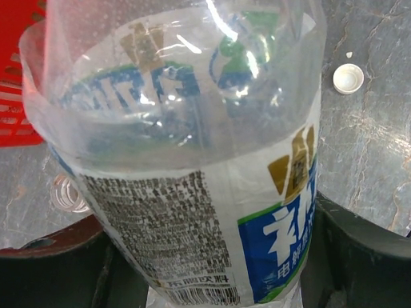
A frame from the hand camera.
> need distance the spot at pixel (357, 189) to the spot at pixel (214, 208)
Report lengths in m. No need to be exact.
0.31 m
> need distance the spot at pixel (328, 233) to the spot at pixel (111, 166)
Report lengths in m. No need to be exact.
0.06 m
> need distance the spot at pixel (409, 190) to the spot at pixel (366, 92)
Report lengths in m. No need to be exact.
0.11 m
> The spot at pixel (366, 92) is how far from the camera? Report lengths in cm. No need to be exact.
33 cm
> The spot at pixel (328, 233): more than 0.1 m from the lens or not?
no
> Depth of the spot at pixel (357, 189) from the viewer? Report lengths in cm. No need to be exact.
32 cm
